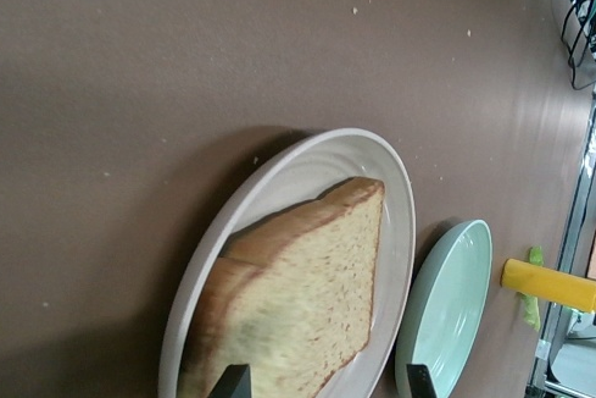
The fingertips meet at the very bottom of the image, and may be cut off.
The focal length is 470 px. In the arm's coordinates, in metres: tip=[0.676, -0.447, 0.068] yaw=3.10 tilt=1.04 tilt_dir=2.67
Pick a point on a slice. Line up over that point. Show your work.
Slice: pixel (284, 308)
Spot straight below the gripper: (232, 340)
Offset right in the image ~ 0.032 m
Offset up in the image ~ -0.006 m, ignoring height (the point only appears above the landing spot because of the viewpoint)
Image right, in the arm's axes = (cos(yaw), sin(yaw)) = (cos(3.10), sin(3.10)) = (-0.999, 0.042)
Image up, in the arm's axes = (-sin(yaw), cos(yaw)) = (-0.042, -0.999)
Move = offset right * image right + offset up * image up = 0.032 * (-0.999, 0.042) + (-0.006) * (-0.042, -0.999) = (-0.032, 0.007) m
Goal = tip + move = (0.676, -0.447) + (-0.032, 0.007) = (0.644, -0.440) m
Length of the move = sqrt((-0.032)**2 + 0.007**2) = 0.033 m
Lined up to begin with (within 0.02 m)? 0.033 >= 0.02, so no
